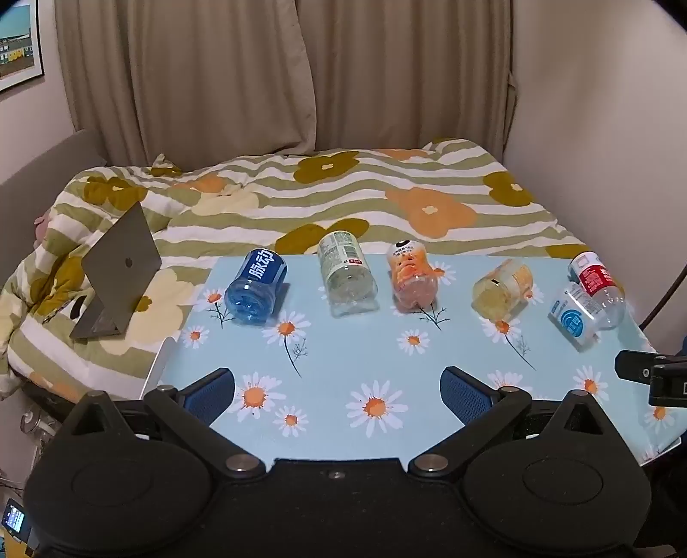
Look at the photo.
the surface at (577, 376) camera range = 320 millimetres
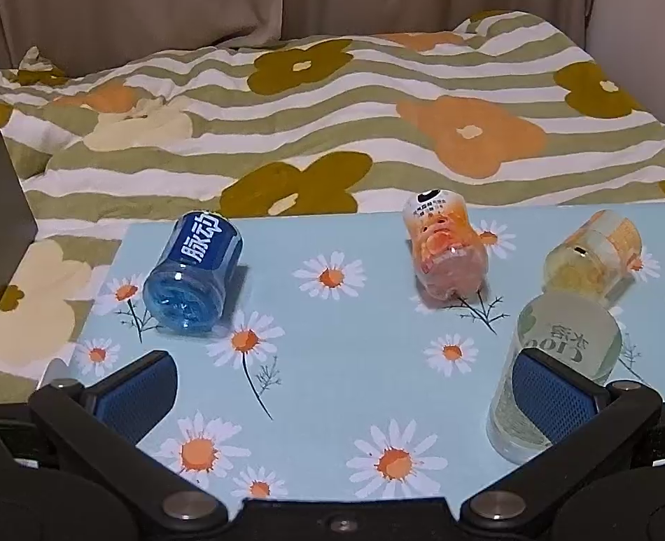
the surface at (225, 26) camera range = 1338 millimetres
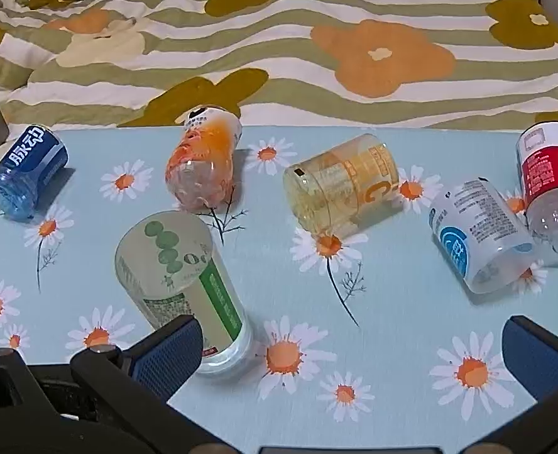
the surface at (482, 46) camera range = 866 millimetres
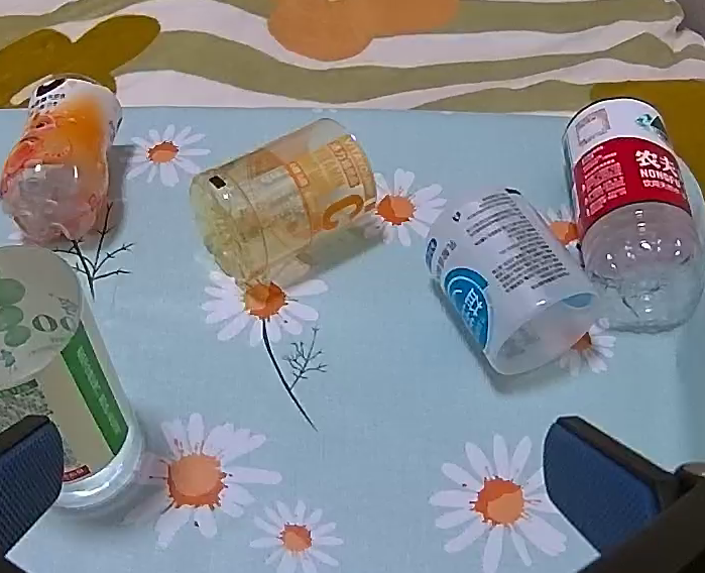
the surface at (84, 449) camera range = 271 millimetres
